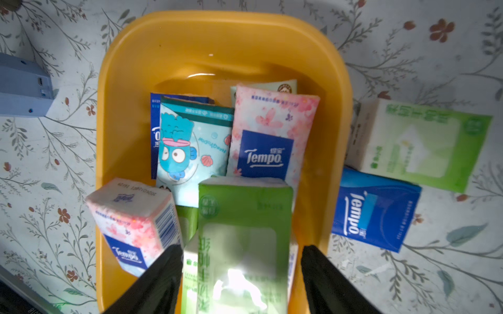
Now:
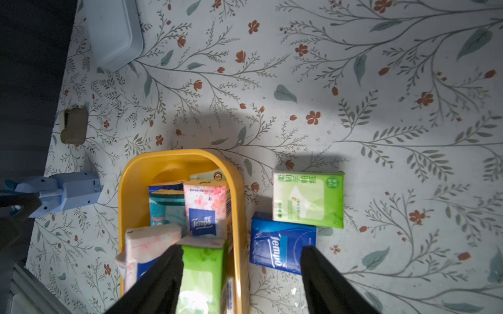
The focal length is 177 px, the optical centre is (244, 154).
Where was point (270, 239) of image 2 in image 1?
[350, 196]
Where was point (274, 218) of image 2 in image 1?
[363, 169]
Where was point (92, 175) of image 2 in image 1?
[37, 69]
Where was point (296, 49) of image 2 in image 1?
out of view
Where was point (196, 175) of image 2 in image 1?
[243, 86]
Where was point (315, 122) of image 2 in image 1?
[442, 39]
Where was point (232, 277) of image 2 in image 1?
[296, 242]
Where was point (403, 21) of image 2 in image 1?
out of view
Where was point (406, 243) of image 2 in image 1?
out of view
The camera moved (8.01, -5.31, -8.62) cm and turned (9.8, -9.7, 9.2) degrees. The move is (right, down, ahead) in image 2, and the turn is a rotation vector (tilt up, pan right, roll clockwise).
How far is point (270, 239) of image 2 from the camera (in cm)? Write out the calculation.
Same point in image 1: (350, 196)
Lens distortion: small, but non-square pixels can throw off triangulation
Depth by eye: about 20.2 cm
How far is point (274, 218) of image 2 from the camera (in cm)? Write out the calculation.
Same point in image 1: (363, 169)
Lens distortion: small
With the camera's turn undone = (363, 169) rotated by (-9.8, 9.7, -9.2) degrees = (420, 179)
Parallax in x = 420 - 274 = 146 px
Pixels from centre = 420 - 244 = 176 px
Depth = (focal length * move right - pixels from centre * move ahead) / parallax = (177 * 8.01 - 176 * (-8.62)) / 146 = (1417.77 - (-1517.12)) / 146 = 2934.89 / 146 = 20.1 cm
